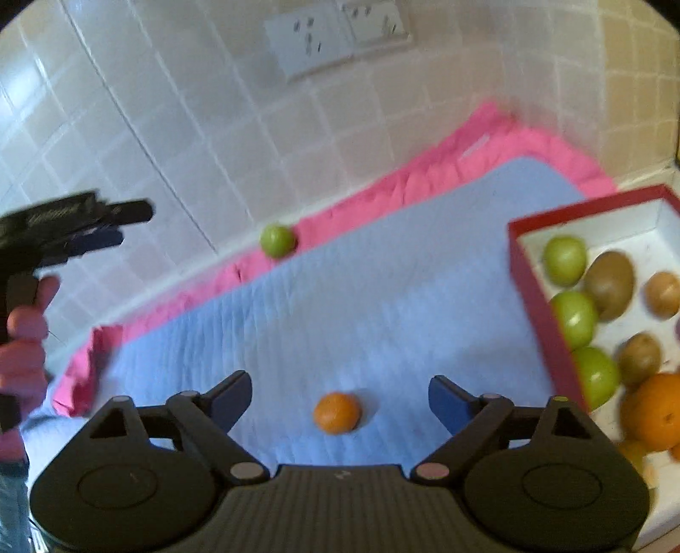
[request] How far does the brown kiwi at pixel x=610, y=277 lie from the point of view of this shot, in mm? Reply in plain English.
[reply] The estimated depth of the brown kiwi at pixel x=610, y=277 from the camera is 185 millimeters.
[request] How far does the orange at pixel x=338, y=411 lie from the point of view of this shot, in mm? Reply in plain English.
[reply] The estimated depth of the orange at pixel x=338, y=411 from the camera is 232 millimeters.
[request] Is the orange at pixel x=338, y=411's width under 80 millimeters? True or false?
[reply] True
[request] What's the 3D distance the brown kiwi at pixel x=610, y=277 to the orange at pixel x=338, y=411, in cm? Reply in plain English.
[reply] From the brown kiwi at pixel x=610, y=277 to the orange at pixel x=338, y=411 it is 24.2 centimeters.
